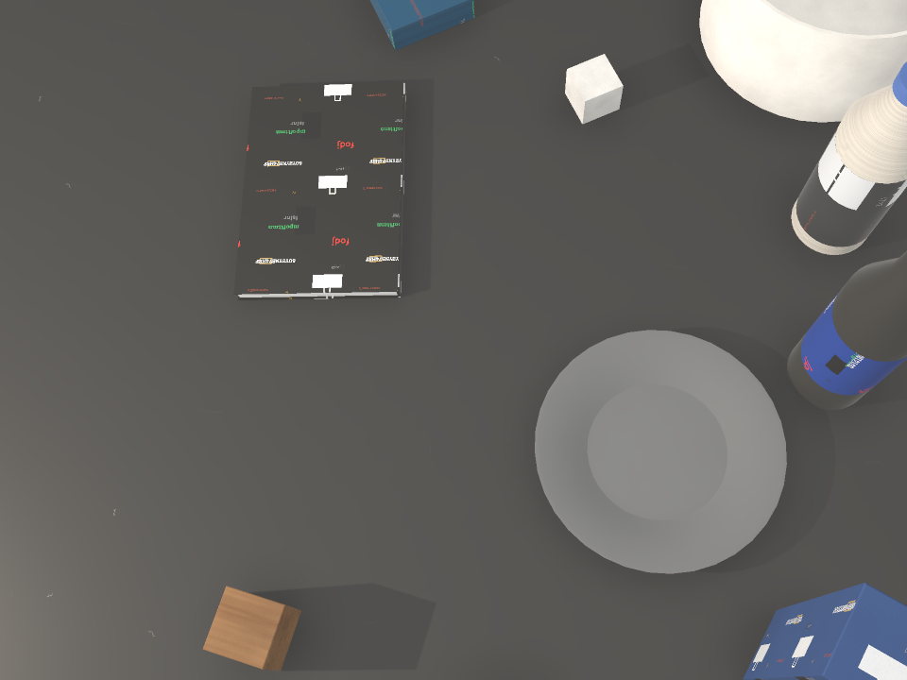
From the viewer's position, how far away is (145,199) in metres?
0.829

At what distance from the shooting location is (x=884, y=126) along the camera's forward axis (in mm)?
629

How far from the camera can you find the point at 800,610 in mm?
615

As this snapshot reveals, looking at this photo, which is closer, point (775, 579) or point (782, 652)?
point (782, 652)

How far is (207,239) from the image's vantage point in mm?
813

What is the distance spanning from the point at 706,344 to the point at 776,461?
100mm

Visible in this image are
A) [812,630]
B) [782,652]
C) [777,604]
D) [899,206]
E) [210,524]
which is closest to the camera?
[812,630]

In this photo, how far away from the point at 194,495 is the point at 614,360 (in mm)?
334

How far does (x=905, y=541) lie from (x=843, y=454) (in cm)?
7.3

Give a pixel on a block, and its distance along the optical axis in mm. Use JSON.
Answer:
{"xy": [593, 89], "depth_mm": 798}

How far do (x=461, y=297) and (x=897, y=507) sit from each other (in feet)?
1.172

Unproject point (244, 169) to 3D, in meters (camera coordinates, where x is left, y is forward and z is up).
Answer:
(0.178, 0.833, 0.145)

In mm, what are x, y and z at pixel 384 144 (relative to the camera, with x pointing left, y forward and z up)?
(58, 817, 164)

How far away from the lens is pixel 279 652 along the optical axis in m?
0.675

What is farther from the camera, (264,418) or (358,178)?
(358,178)

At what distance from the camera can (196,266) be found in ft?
2.642

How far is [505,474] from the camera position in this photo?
0.731 metres

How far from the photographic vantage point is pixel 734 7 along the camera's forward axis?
75.6 cm
